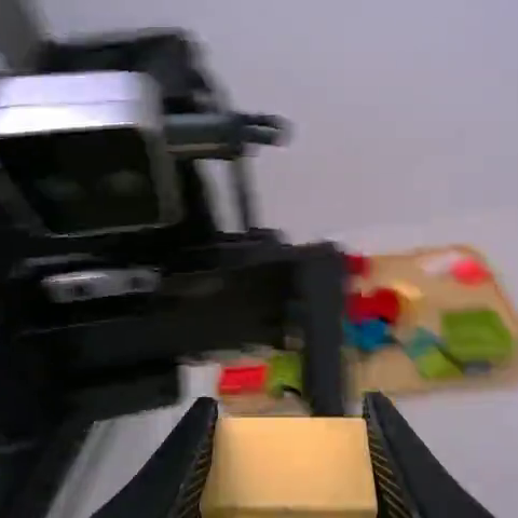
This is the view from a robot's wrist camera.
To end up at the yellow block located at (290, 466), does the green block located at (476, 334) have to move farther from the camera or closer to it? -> closer
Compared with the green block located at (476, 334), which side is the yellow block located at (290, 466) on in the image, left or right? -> left
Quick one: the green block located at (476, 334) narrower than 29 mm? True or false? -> False.
